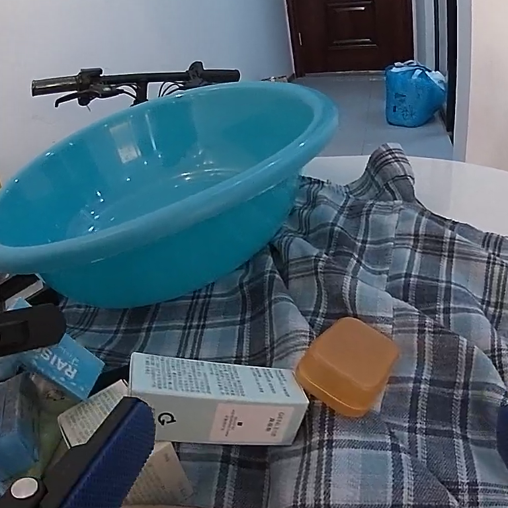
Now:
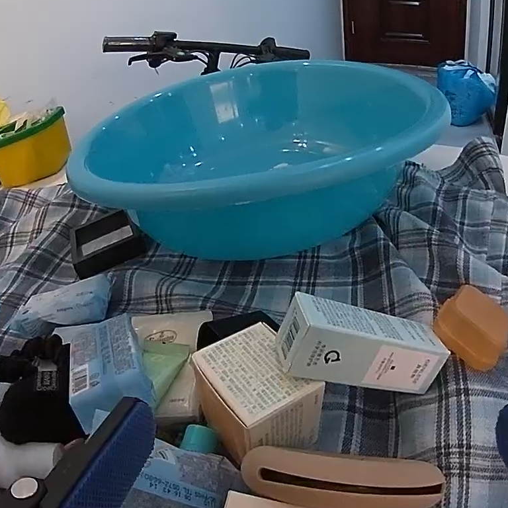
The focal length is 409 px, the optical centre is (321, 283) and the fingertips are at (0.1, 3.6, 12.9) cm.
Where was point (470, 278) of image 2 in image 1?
[357, 307]
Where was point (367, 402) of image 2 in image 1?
[242, 451]
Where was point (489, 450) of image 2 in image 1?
out of view
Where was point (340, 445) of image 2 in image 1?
[212, 498]
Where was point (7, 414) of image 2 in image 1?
out of view
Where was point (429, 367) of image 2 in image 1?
[286, 419]
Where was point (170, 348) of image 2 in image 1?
[60, 405]
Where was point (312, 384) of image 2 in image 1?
[157, 445]
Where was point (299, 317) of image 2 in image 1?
[129, 381]
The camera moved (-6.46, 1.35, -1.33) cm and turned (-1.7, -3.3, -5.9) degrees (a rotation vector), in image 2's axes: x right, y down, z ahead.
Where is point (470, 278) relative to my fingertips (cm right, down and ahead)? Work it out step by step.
In image 1: (357, 307)
Lens distortion: too large to triangulate
Estimated depth ≈ 25.7 cm
Right of the camera ≈ 9.9 cm
Down from the camera ≈ -0.3 cm
From the fingertips = (right, down, depth) − fingertips = (9.9, -0.3, 25.7) − (0.1, 3.6, 12.9) = (9.8, -3.9, 12.8) cm
If I closed now, would that point be between the fingertips? no
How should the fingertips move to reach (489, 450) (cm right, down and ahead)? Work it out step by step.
In image 1: out of view, so can't triangulate
Estimated depth ≈ 16.8 cm
Right of the camera ≈ 7.9 cm
Down from the camera ≈ 7.8 cm
From the fingertips = (right, down, depth) − fingertips = (7.9, 7.8, 16.8) − (0.1, 3.6, 12.9) = (7.8, 4.2, 3.9) cm
If I closed now, would that point be between the fingertips? no
